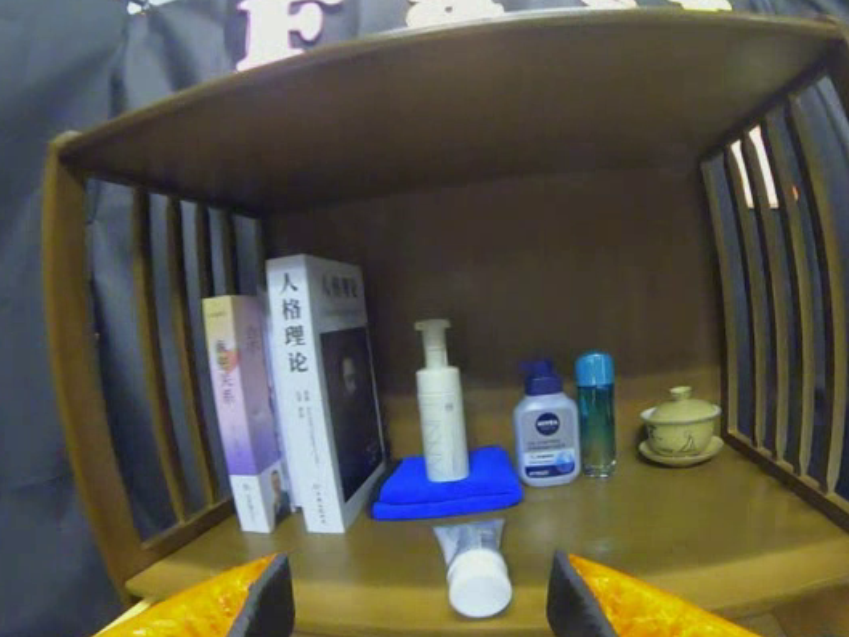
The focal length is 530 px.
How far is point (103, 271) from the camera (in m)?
0.856
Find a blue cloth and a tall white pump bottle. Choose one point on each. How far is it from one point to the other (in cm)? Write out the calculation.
Blue cloth: pixel (490, 490), depth ≈ 45.0 cm
Tall white pump bottle: pixel (440, 405), depth ≈ 50.3 cm
Offset in the image plane ≈ 9.3 cm
Depth offset = 50.3 − 45.0 = 5.3 cm
Distance = √(offset in the image plane² + depth offset²) = √(9.3² + 5.3²) = 10.7 cm
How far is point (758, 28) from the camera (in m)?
0.216
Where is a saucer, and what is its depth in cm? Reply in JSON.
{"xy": [676, 461], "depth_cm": 47.6}
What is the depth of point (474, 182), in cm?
57.3
